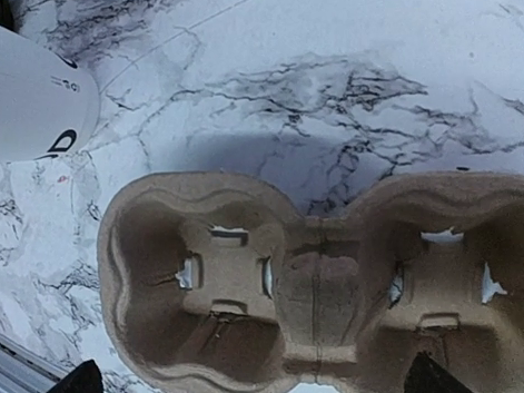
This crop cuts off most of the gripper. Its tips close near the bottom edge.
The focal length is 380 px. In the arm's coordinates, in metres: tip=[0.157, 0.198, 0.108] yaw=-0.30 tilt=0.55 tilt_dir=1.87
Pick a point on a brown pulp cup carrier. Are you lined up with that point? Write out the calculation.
Brown pulp cup carrier: at (338, 284)
Spot straight below the gripper: (297, 323)
Gap right in the image ≈ 0.016 m
Gap up in the image ≈ 0.016 m
Image right, in the arm's axes = (cos(yaw), sin(yaw)) = (cos(-0.30), sin(-0.30)) = (0.955, -0.296)
Image up, in the arm's axes = (-sin(yaw), cos(yaw)) = (0.296, 0.955)
Move = gap right × image right + gap up × image up = 0.016 × (0.955, -0.296) + 0.016 × (0.296, 0.955) = (0.020, 0.011) m
New position = tip + move = (0.157, 0.198) + (0.020, 0.011) = (0.177, 0.209) m
Distance to move = √(0.020² + 0.011²) = 0.023 m
Lined up (within 0.02 m)? 0.023 ≥ 0.02, so no
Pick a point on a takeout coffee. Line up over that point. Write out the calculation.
Takeout coffee: at (10, 95)
Spot straight below the gripper: (297, 323)
Gap right in the image ≈ -0.124 m
Gap up in the image ≈ 0.097 m
Image right, in the arm's axes = (cos(yaw), sin(yaw)) = (cos(-0.30), sin(-0.30)) = (0.955, -0.296)
Image up, in the arm's axes = (-sin(yaw), cos(yaw)) = (0.296, 0.955)
Move = gap right × image right + gap up × image up = -0.124 × (0.955, -0.296) + 0.097 × (0.296, 0.955) = (-0.090, 0.129) m
New position = tip + move = (0.157, 0.198) + (-0.090, 0.129) = (0.067, 0.327) m
Distance to move = √((-0.090)² + 0.129²) = 0.157 m
Lined up already (within 0.02 m)? 0.157 ≥ 0.02, so no
